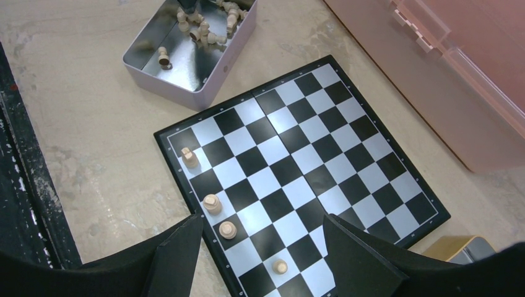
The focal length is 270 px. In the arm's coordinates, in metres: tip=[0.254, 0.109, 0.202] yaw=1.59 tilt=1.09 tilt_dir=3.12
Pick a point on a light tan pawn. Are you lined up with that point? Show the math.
Light tan pawn: at (190, 160)
Where the gripper would land if lowered straight down: (250, 235)
Offset right in the image ≈ -0.071 m
Offset up in the image ≈ 0.081 m
Image right, in the arm's axes = (cos(yaw), sin(yaw)) = (cos(1.59), sin(1.59)) = (-0.019, 1.000)
Image up, in the arm's axes = (-sin(yaw), cos(yaw)) = (-1.000, -0.019)
Move = offset right × image right + offset up × image up = -0.071 × (-0.019, 1.000) + 0.081 × (-1.000, -0.019) = (-0.080, -0.073) m
Goal = tip + move = (0.254, 0.109) + (-0.080, -0.073) = (0.174, 0.036) m
Distance to move = √((-0.080)² + (-0.073)²) = 0.108 m
Lined up (within 0.02 m)? 0.108 ≥ 0.02, so no
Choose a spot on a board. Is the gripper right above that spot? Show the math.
Board: at (301, 156)
Where the gripper would land if lowered straight down: (250, 235)
Offset right in the image ≈ 0.066 m
Offset up in the image ≈ 0.099 m
Image right, in the arm's axes = (cos(yaw), sin(yaw)) = (cos(1.59), sin(1.59)) = (-0.019, 1.000)
Image up, in the arm's axes = (-sin(yaw), cos(yaw)) = (-1.000, -0.019)
Move = offset right × image right + offset up × image up = 0.066 × (-0.019, 1.000) + 0.099 × (-1.000, -0.019) = (-0.100, 0.064) m
Goal = tip + move = (0.254, 0.109) + (-0.100, 0.064) = (0.154, 0.173) m
Distance to move = √((-0.100)² + 0.064²) = 0.119 m
Lined up (within 0.02 m)? 0.119 ≥ 0.02, so no
